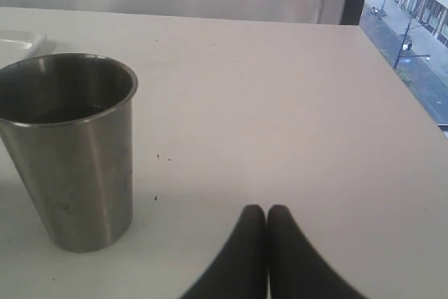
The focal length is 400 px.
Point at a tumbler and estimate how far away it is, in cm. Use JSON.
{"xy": [68, 149], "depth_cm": 23.6}
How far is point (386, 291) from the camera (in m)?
0.292
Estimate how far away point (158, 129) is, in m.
0.436
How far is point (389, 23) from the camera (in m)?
2.233
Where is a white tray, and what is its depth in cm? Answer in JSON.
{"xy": [17, 44], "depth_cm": 57.3}
